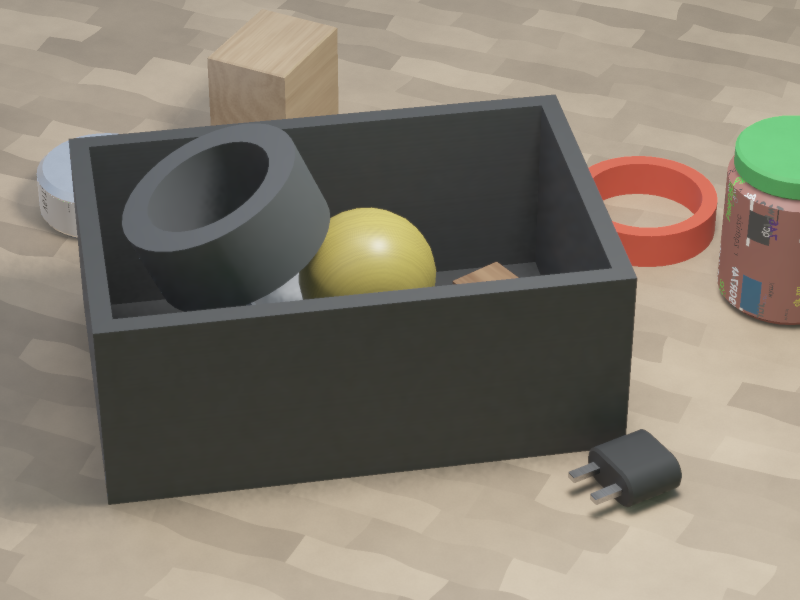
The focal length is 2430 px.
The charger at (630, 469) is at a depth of 1.36m.
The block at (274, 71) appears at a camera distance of 1.60m.
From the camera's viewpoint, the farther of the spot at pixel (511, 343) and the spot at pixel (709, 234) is the spot at pixel (709, 234).
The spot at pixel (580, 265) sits 1.43m from the camera.
